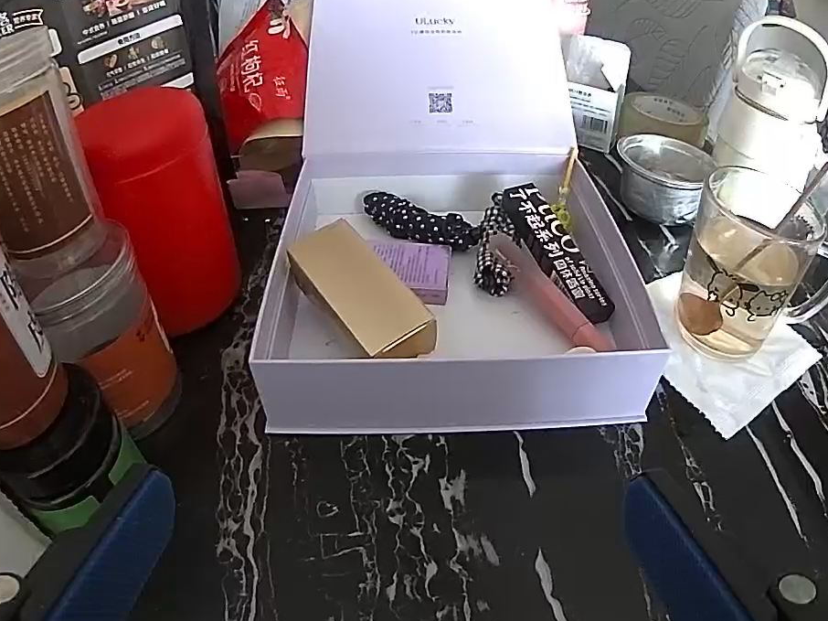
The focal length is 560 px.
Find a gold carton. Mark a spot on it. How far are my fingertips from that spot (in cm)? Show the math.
Where the fingertips would meet: pixel (392, 454), depth ~ 13.1 cm
Gold carton: pixel (365, 289), depth ~ 32.7 cm
Forward = object depth - fingertip depth = 32.7 - 13.1 = 19.6 cm
Right of the fingertips ~ -1.6 cm
Down from the fingertips ~ -4.6 cm
Total distance = sqrt(forward**2 + right**2 + down**2) = sqrt(19.6**2 + (-1.6)**2 + (-4.6)**2) = 20.2 cm
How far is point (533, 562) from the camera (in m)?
0.248
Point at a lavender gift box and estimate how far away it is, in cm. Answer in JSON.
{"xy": [451, 394], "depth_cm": 28.9}
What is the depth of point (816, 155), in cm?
37.9
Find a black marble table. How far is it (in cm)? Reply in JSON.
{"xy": [415, 604], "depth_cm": 23.6}
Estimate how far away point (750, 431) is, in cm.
29.2
